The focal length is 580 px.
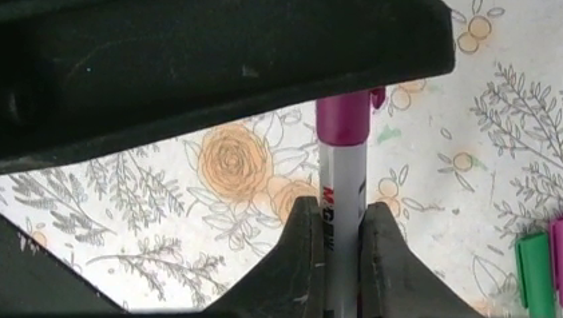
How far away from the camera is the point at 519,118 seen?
0.24m

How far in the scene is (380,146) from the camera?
26.2 centimetres

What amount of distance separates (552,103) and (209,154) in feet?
0.54

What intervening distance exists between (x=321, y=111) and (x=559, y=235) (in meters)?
0.16

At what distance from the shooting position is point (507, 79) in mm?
234

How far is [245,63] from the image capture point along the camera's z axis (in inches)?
3.91

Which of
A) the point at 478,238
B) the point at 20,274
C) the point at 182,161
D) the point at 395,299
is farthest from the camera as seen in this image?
the point at 20,274

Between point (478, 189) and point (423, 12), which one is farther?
point (478, 189)

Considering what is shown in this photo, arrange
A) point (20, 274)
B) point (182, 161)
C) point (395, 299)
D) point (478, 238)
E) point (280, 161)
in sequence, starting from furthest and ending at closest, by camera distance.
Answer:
point (20, 274), point (182, 161), point (280, 161), point (478, 238), point (395, 299)

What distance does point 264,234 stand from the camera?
295 mm

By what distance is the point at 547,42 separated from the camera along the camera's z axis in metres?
0.23

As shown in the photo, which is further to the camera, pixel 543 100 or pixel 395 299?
pixel 543 100

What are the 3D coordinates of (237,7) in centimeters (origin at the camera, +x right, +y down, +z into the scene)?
(-0.7, -2.5, 9.6)

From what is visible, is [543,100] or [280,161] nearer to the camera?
[543,100]

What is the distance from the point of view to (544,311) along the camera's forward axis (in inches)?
9.38

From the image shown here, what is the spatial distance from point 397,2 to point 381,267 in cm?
4.5

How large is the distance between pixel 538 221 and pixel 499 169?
28 millimetres

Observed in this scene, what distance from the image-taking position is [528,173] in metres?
0.24

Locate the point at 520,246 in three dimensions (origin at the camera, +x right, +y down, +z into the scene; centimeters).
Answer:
(10.3, 3.8, 23.8)

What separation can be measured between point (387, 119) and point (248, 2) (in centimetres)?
17.1

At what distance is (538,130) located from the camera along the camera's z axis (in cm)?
23.4

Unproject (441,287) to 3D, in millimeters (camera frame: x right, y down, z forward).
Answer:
(25, 20, 87)

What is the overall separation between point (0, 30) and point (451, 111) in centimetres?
19.3
